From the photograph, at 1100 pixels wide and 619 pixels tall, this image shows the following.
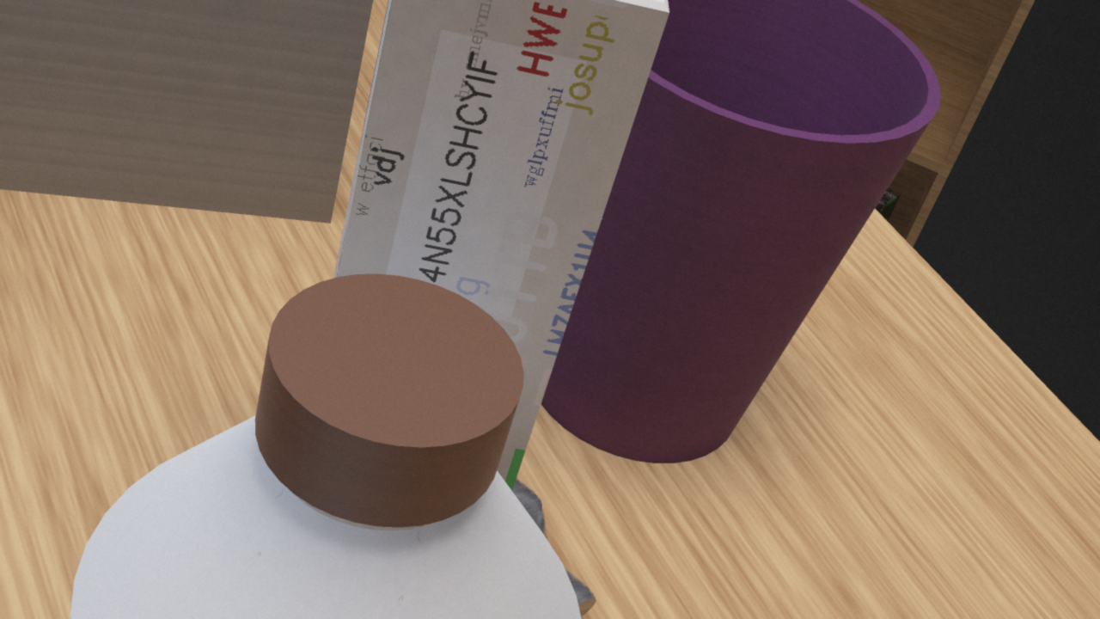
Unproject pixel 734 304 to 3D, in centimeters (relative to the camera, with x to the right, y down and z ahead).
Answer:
(4.4, -0.1, 35.1)

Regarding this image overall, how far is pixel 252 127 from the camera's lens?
414 millimetres

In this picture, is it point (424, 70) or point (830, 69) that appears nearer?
point (424, 70)

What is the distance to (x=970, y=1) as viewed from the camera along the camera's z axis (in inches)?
61.43

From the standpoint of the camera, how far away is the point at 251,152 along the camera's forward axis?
0.42 meters

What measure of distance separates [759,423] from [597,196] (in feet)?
0.71

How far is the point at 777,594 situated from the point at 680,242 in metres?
0.09

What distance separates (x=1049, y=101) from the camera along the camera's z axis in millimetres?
2327

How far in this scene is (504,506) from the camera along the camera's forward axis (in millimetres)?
189

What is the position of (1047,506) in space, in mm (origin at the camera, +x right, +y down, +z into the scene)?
(140, 56, 419)

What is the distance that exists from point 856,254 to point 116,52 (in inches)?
9.71

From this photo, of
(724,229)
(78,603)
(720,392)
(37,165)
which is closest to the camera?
(78,603)

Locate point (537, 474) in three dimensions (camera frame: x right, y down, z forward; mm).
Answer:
(-3, 42, 379)

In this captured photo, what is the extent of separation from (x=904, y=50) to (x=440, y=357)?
0.23 metres

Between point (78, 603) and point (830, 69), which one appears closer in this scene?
point (78, 603)

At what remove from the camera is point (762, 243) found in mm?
337

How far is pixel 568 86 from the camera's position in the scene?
20.1 cm

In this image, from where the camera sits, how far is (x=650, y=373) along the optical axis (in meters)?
0.37

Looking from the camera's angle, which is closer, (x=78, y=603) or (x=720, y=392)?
(x=78, y=603)

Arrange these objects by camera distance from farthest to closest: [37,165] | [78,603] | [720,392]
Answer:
[37,165] → [720,392] → [78,603]

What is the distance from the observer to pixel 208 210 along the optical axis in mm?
430

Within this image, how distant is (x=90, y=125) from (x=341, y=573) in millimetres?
268

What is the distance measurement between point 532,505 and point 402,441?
0.645 feet
